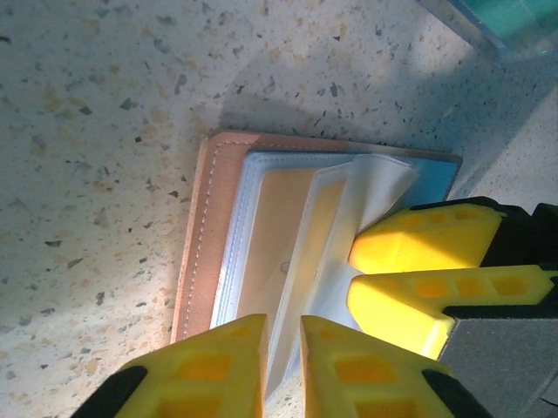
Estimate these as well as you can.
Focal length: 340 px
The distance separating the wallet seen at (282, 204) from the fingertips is 0.043 m.
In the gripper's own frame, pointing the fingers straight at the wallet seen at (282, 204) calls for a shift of 0.001 m left and 0.021 m up.
